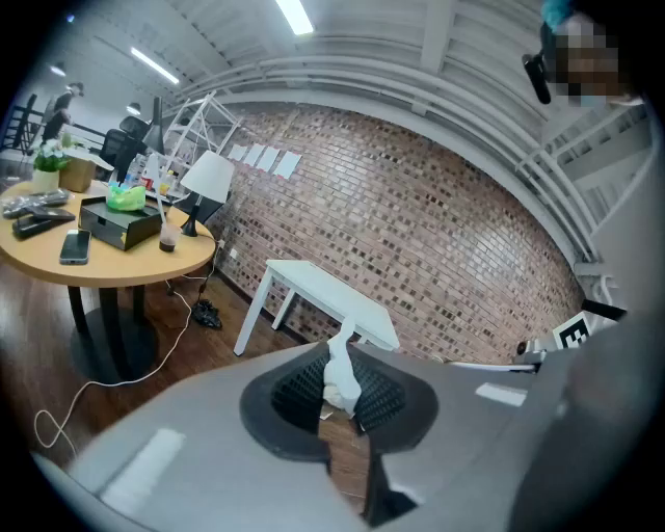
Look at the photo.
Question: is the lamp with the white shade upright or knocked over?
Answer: upright

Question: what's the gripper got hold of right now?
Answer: it looks like it's holding a crumpled white item between its black fingers.

Question: What's the depth of the spot seen at (341,376) in this frame?
Answer: Its depth is about 0.09 m.

Question: Measure the spot at pixel (283,204) to the spot seen at (341,376), straight line.
Answer: Approximately 1.59 m.

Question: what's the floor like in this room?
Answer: dark brown wood

Question: Any idea how far the spot at pixel (310,257) is from the spot at pixel (467,322)?
Answer: Straight line: 1.55 m.

